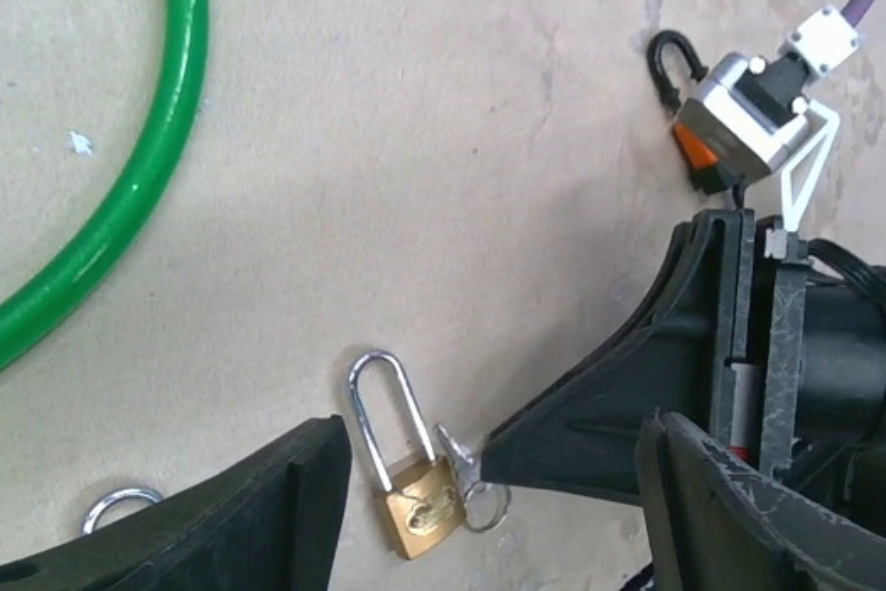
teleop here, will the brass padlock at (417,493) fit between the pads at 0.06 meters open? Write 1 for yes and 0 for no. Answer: 1
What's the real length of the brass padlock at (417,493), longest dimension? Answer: 0.074 meters
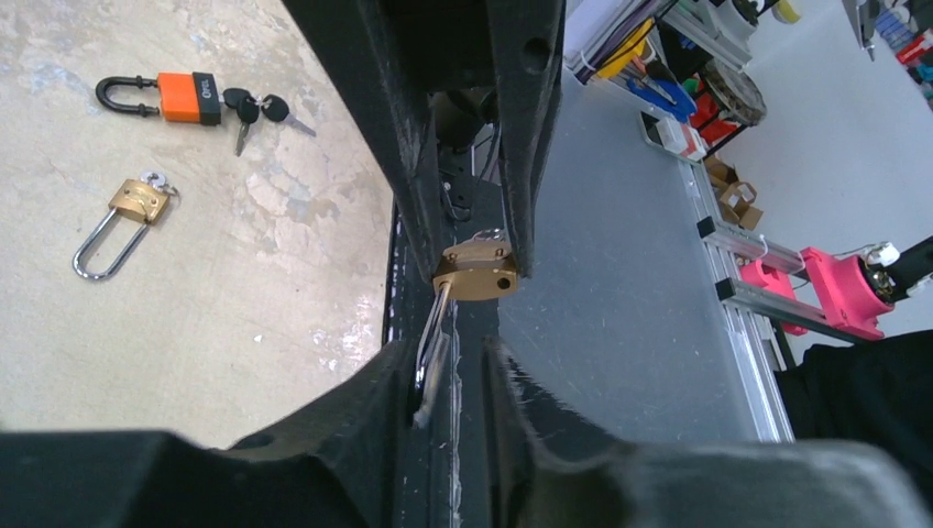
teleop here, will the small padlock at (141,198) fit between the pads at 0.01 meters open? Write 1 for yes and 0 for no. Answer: 0
